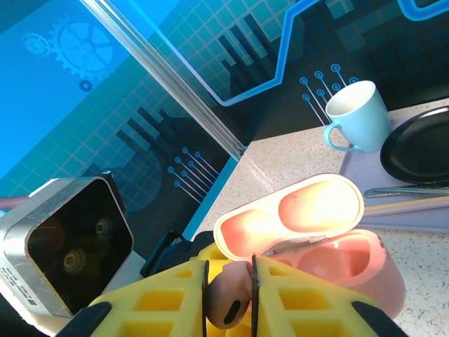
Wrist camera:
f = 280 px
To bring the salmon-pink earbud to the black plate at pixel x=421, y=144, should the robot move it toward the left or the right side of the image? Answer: right
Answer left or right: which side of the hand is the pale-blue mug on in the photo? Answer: right
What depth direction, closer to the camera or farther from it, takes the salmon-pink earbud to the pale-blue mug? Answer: farther
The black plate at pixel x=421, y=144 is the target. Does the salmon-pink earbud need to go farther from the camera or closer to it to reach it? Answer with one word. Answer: farther
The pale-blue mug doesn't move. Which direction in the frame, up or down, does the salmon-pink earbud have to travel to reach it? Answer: up
